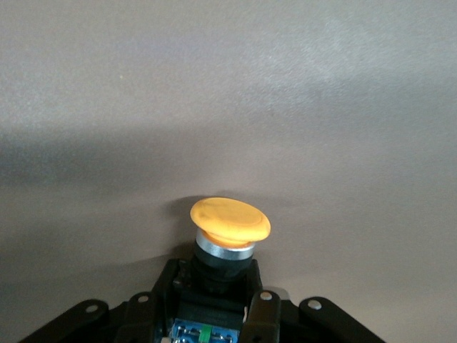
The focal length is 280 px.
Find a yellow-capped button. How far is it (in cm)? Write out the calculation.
Position in the image: (232, 223)
Endpoints: (191, 210), (267, 235)
Span in pixels = sqrt((267 - 191)^2 + (235 - 210)^2) = 80 px
Real span ≈ 3.9 cm
Depth = focal length * real span / span in pixels = 280 * 3.9 / 80 = 13.7 cm
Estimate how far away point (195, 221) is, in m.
0.133
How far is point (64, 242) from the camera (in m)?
0.151
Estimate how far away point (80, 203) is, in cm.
14.8
